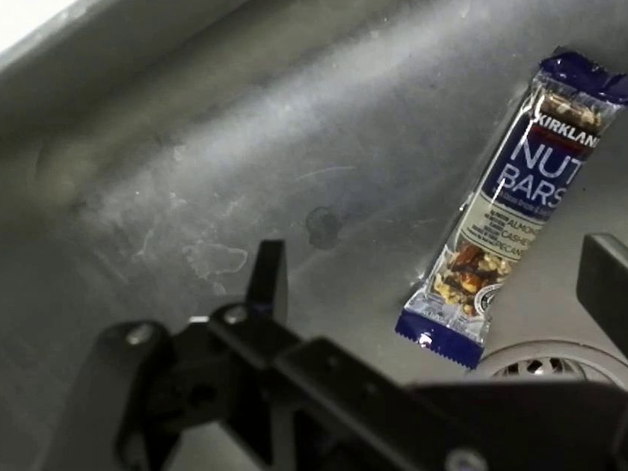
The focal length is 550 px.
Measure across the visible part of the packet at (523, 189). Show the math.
Physical size ≈ 15.7 cm
Endpoints: (426, 347), (600, 65)
Apparent size = sqrt((600 - 426)^2 + (347 - 65)^2) = 331 px
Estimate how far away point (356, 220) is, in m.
0.28
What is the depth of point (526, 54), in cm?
23.9
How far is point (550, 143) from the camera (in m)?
0.24
